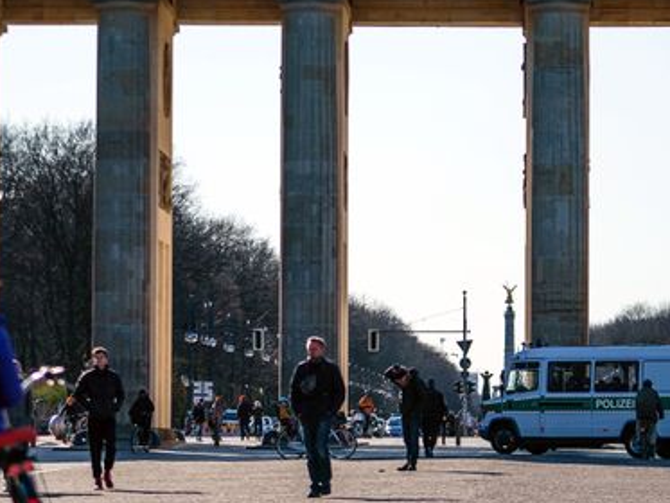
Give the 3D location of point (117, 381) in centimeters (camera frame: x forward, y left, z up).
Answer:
(4154, 328, -197)

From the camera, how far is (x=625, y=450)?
65.3 meters

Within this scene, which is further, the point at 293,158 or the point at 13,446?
the point at 293,158

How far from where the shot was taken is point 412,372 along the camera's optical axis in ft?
180

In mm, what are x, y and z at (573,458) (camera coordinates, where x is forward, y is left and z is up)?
(59333, -5182, -4498)

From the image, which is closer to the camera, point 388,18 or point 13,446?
point 13,446

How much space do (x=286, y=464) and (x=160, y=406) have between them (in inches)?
845

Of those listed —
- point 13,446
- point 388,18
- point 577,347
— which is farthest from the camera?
point 388,18

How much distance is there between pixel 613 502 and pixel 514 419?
29519mm

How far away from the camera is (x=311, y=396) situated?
122 feet

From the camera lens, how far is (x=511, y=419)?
64.4 meters

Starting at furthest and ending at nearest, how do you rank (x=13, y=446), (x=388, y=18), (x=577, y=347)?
(x=388, y=18) → (x=577, y=347) → (x=13, y=446)

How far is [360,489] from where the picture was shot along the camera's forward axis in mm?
39480

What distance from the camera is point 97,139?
73966mm

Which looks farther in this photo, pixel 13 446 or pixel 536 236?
pixel 536 236

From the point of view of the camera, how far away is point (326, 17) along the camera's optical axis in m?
73.7

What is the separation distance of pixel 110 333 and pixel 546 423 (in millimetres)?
14200

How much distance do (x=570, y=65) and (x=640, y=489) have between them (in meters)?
34.1

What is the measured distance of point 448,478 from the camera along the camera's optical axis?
146 ft

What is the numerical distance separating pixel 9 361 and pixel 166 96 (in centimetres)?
6250

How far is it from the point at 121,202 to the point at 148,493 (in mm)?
36166

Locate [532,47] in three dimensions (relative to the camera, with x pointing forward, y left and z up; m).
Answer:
(73.61, -5.34, 5.51)

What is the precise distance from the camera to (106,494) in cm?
3742
